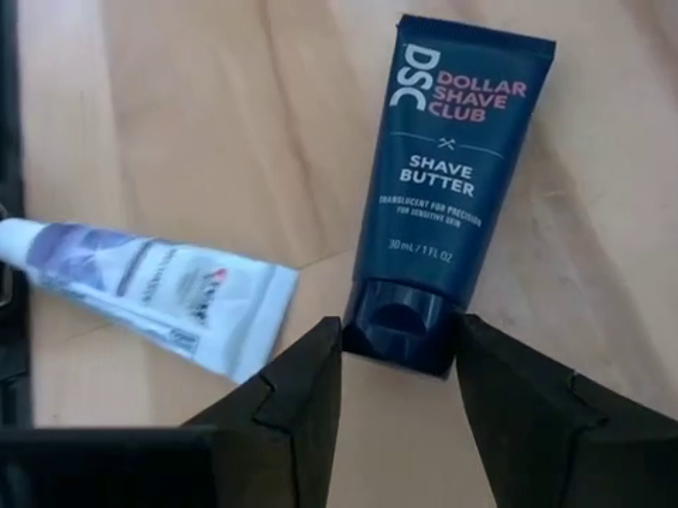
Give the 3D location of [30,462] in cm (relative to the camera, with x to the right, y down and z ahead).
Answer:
(-2.4, 1.6, 3.6)

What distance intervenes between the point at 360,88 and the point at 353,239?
0.051m

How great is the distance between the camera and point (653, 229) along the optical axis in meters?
0.116

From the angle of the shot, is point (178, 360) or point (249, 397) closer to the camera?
point (249, 397)

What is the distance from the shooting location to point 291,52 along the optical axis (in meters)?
0.161

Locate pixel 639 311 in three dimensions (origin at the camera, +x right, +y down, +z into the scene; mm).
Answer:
(76, 14, 112)

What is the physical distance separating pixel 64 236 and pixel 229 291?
0.055 metres

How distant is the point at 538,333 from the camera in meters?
0.117

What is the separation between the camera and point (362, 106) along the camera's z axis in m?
0.148

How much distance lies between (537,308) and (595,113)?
58 millimetres

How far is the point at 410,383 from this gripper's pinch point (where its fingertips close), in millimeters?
22

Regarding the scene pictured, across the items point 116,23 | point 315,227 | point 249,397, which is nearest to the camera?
point 249,397

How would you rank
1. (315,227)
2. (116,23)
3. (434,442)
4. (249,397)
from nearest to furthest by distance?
1. (249,397)
2. (434,442)
3. (315,227)
4. (116,23)

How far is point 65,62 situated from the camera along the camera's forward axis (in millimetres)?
191

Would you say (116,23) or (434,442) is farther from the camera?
(116,23)

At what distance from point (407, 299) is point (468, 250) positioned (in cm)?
1.9

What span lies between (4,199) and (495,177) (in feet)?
0.591

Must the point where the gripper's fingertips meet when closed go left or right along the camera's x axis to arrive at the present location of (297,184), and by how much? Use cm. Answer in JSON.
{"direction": "left", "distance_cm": 2.7}

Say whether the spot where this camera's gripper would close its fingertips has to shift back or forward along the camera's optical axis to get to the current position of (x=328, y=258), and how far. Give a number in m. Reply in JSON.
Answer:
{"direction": "forward", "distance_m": 0.030}

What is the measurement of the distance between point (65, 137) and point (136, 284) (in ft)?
0.277

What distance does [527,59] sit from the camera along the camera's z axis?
0.397 feet

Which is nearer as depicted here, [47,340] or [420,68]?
[420,68]

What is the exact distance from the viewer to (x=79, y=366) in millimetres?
153

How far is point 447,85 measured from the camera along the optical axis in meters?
0.120

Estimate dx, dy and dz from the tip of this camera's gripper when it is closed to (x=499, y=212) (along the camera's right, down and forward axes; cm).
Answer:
(2.7, -3.0, 0.7)

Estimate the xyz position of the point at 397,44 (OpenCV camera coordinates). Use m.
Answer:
(0.017, -0.059, 0.129)

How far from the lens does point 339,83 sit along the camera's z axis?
0.500ft
